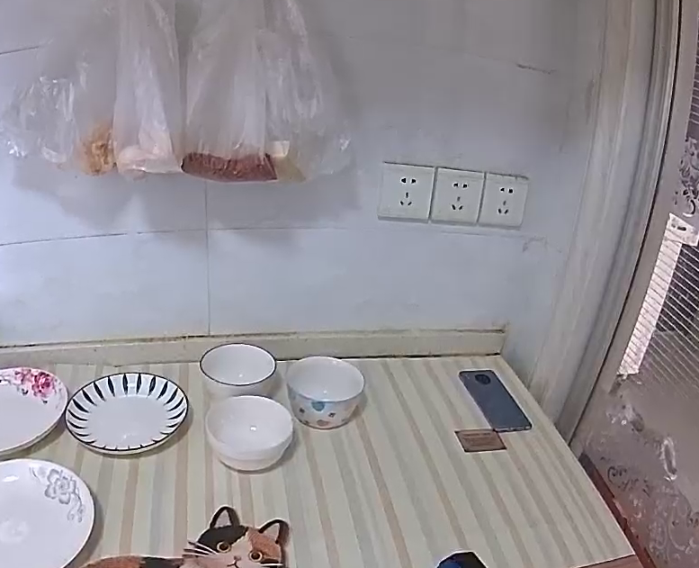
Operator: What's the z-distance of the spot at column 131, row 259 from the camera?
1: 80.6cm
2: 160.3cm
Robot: 1: 80.6cm
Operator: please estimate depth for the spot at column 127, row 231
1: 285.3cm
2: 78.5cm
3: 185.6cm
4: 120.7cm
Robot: 2: 78.5cm
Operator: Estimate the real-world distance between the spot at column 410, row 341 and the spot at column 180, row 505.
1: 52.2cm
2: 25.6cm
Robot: 1: 52.2cm
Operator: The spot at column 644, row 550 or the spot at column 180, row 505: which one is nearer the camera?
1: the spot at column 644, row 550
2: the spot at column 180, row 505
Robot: 2: the spot at column 180, row 505
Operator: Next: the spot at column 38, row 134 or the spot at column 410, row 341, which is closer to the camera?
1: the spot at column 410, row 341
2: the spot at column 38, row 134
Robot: 2: the spot at column 38, row 134
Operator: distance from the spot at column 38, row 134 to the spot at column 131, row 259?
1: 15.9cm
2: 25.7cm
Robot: 2: 25.7cm
